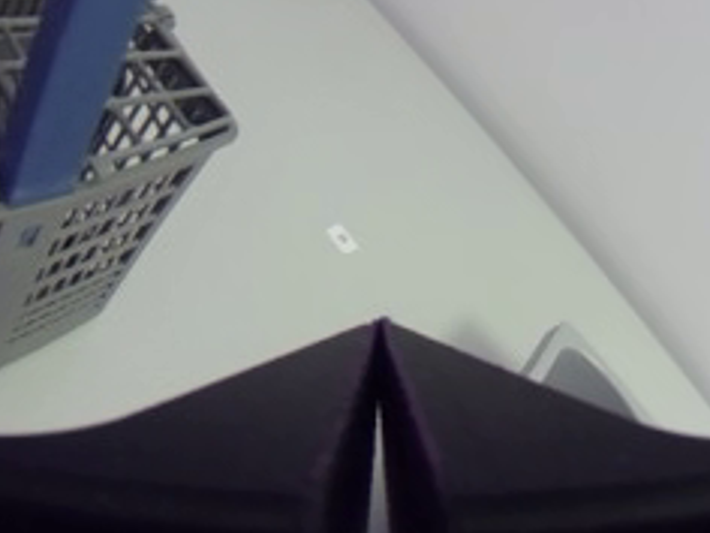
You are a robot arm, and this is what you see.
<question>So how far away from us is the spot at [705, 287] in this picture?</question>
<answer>About 21.9 inches</answer>
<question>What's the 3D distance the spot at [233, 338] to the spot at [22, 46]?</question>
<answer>About 7.0 inches</answer>
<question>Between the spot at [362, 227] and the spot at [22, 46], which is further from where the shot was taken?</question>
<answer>The spot at [362, 227]</answer>
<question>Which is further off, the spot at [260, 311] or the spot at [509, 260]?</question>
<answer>The spot at [509, 260]</answer>
